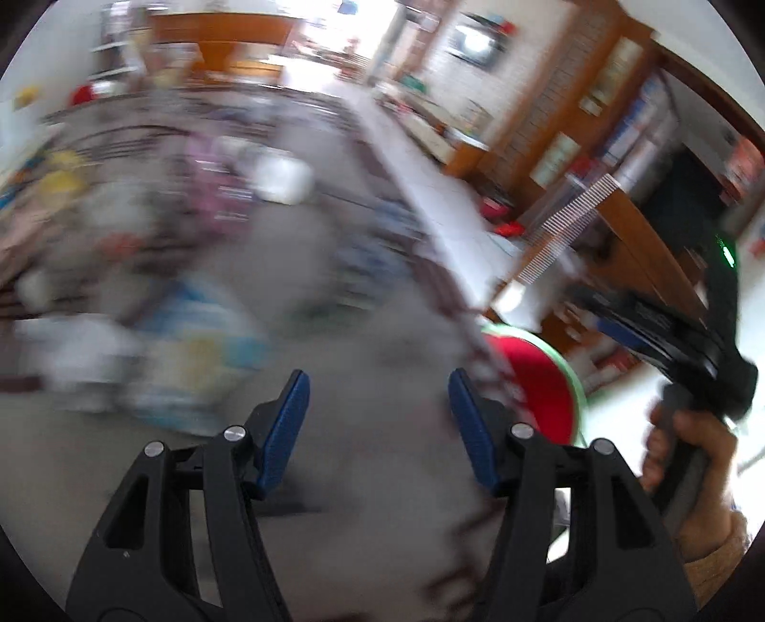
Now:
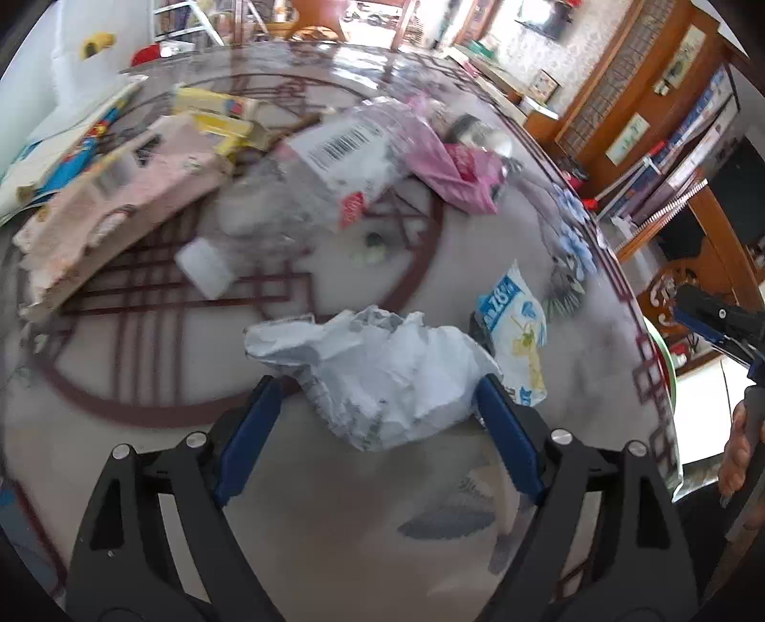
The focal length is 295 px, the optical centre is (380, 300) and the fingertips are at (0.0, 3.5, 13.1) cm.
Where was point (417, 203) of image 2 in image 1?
[187, 234]
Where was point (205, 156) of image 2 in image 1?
[48, 212]
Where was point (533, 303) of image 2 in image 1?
[221, 312]
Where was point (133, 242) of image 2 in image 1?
[5, 282]
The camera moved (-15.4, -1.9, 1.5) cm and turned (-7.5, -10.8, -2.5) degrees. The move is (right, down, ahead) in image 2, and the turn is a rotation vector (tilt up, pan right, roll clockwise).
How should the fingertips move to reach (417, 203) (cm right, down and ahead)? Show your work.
In image 1: (187, 234)
Lens distortion: too large to triangulate
Depth ≈ 22.0 cm
Right of the camera ≈ 2.9 cm
Down from the camera ≈ -7.6 cm
From the fingertips = (right, down, depth) - fingertips = (2.9, -7.6, 22.0) - (0.0, 3.5, 13.1) = (2.9, -11.1, 8.9) cm
Would closing now pinch that exact spot? no
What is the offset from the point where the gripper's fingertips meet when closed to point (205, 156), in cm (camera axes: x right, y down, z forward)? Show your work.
In image 1: (48, 212)
Lens distortion: too large to triangulate
Depth ≈ 13.9 cm
Right of the camera ≈ -10.5 cm
Down from the camera ≈ -8.7 cm
From the fingertips = (right, down, depth) - fingertips = (-10.5, -8.7, 13.9) - (0.0, 3.5, 13.1) = (-10.5, -12.2, 0.8) cm
Would closing now pinch that exact spot? no
